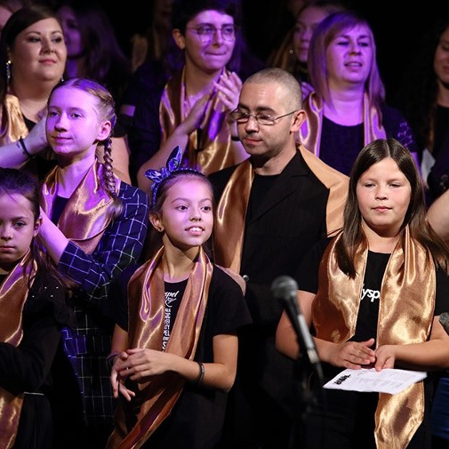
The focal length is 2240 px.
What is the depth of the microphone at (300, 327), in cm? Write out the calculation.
Edges: (275, 278), (323, 381)
True span parallel to the image plane ≈ 30.6 cm
Apparent span = √((323 - 275)² + (381 - 278)²) = 114 px
Distance from the camera = focal length × true span / apparent span = 2240 × 30.6 / 114 = 601.3 cm
